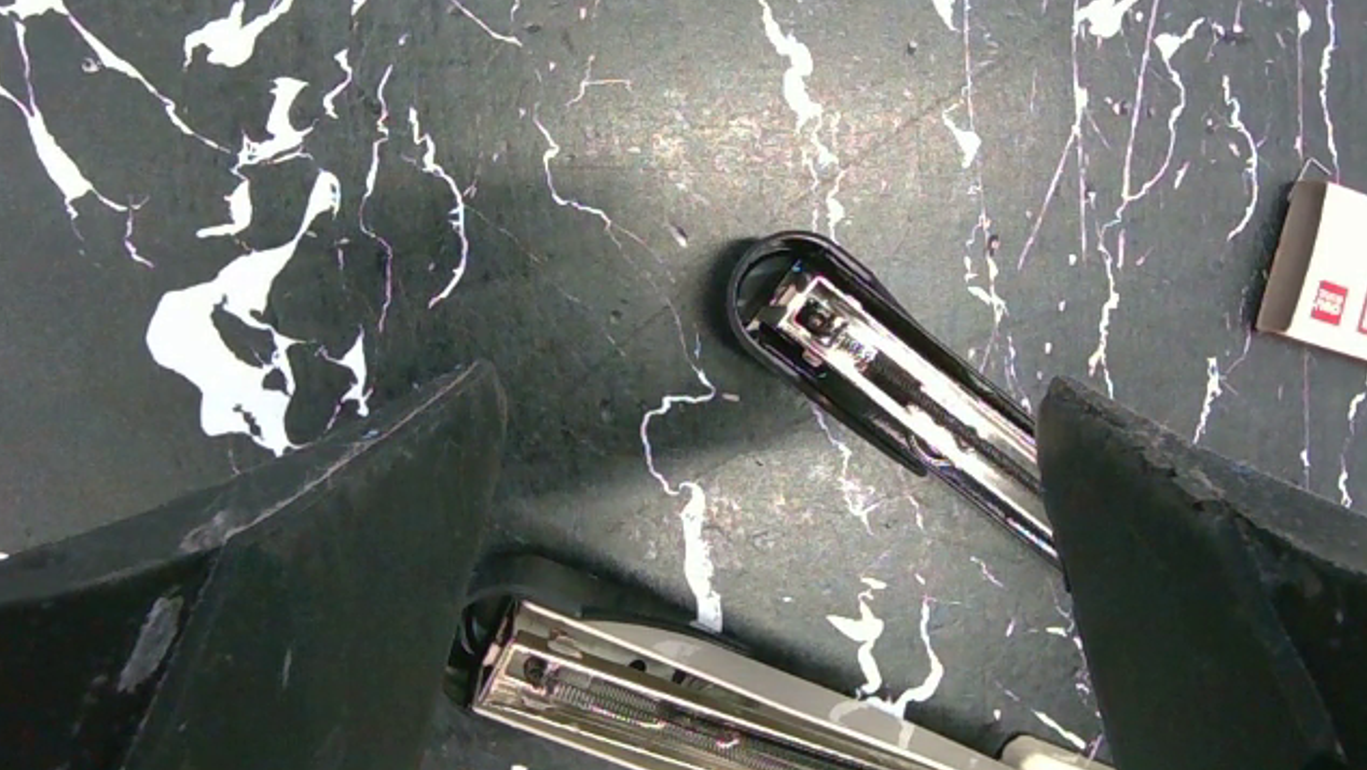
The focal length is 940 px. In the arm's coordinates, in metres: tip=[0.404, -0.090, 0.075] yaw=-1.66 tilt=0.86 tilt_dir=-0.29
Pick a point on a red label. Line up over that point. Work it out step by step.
Red label: at (1329, 298)
Spot straight below the gripper: (704, 351)
Gap right in the image ≈ 0.153 m
Gap up in the image ≈ 0.012 m
Image right, in the arm's axes = (cos(yaw), sin(yaw)) = (cos(-1.66), sin(-1.66)) = (-0.089, -0.996)
Image up, in the arm's axes = (-sin(yaw), cos(yaw)) = (0.996, -0.089)
Move = gap right × image right + gap up × image up = 0.153 × (-0.089, -0.996) + 0.012 × (0.996, -0.089) = (-0.002, -0.153) m
Goal = tip + move = (0.404, -0.090) + (-0.002, -0.153) = (0.402, -0.243) m
Length of the move = √((-0.002)² + (-0.153)²) = 0.153 m
Lined up before moving (within 0.02 m)? 0.153 ≥ 0.02, so no
